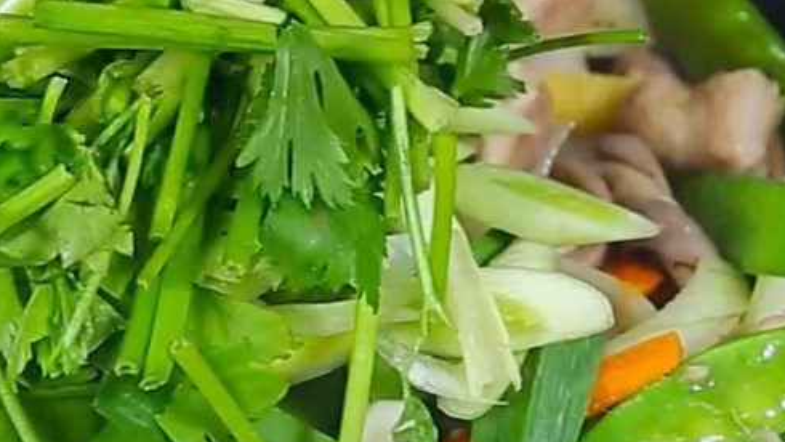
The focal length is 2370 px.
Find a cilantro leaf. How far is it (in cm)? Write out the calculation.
Position in the image: (308, 128)
Endpoints: (301, 28), (309, 204)
Apparent size = √((309 - 301)² + (204 - 28)²) = 176 px
Real size ≈ 2.7 cm
Depth = focal length × real size / apparent size = 2370 × 2.7 / 176 = 36.4 cm
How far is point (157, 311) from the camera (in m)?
0.37
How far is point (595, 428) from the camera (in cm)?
40.7
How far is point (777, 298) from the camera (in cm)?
42.9
